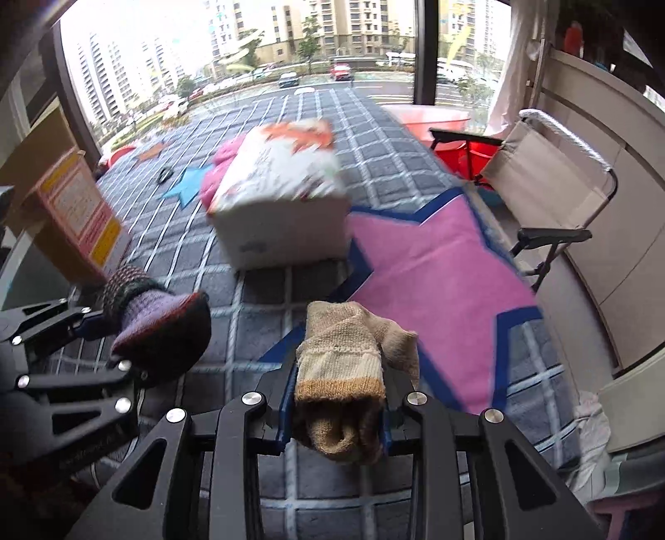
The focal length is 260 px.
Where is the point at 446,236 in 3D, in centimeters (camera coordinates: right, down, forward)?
(8.8, -3.8, 18.7)

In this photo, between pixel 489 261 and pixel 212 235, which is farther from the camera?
pixel 212 235

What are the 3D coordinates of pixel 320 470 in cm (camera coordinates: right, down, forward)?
(-0.8, 9.8, 10.9)

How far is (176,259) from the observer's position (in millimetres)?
211

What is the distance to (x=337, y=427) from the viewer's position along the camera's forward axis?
83mm

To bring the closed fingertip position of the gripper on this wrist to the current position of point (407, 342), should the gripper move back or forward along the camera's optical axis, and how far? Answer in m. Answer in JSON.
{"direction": "back", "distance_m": 0.019}

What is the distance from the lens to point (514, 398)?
0.113 metres

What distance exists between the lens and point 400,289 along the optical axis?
0.170 metres

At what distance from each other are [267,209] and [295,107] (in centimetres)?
44.7

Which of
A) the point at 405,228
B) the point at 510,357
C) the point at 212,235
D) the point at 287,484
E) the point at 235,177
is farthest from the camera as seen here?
the point at 212,235

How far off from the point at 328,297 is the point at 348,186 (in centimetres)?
13.0

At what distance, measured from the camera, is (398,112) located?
0.691m

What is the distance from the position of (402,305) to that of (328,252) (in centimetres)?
6.5

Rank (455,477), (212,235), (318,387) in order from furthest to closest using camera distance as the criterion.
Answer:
(212,235)
(318,387)
(455,477)

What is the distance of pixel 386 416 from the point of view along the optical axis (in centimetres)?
7.3

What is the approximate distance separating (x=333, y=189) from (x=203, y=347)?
0.123m

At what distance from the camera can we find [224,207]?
14.8cm

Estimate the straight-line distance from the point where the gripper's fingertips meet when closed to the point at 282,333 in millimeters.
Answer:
48

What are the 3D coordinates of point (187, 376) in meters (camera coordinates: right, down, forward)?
(-0.100, 0.063, 0.145)

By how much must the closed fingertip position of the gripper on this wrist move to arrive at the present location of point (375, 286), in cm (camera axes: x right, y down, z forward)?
(2.7, -3.5, 4.6)

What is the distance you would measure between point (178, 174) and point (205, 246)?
0.223 m

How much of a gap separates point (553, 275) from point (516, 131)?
23.31 inches

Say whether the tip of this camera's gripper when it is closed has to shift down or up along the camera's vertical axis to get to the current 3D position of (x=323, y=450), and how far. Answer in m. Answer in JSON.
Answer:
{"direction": "down", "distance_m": 0.024}

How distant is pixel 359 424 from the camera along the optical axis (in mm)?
83

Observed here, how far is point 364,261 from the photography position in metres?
0.189

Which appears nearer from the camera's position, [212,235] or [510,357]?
[510,357]

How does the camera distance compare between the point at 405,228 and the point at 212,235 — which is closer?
the point at 405,228
